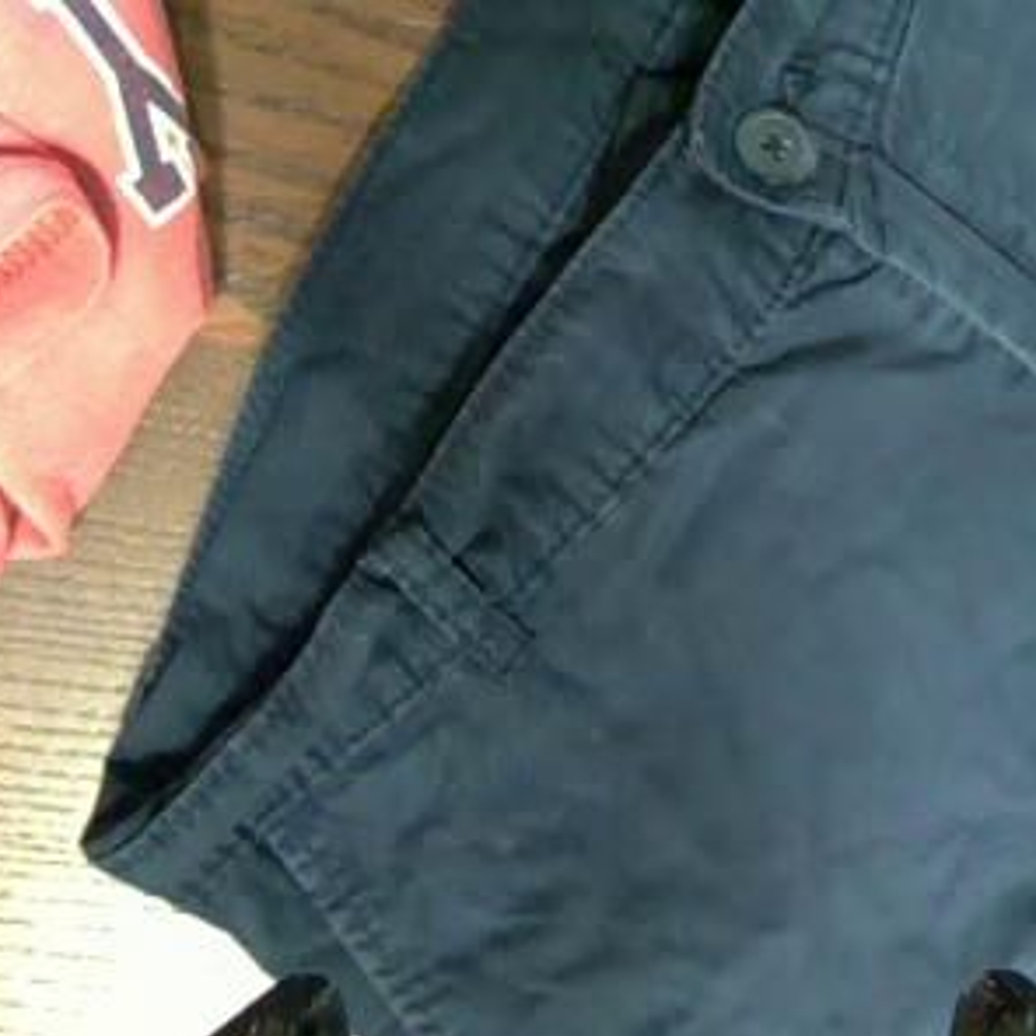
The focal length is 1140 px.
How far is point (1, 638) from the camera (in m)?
0.225
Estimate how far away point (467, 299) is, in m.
0.238
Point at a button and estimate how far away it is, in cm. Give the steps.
Position in the image: (775, 141)
Edges: (746, 118), (808, 179)
Size in pixels = √((808 − 746)² + (179 − 118)²) = 87 px
Physical size ≈ 1.9 cm
Distance from the camera = focal length × physical size ÷ size in pixels = 1140 × 1.9 ÷ 87 = 24.9 cm
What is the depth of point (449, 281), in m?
0.236
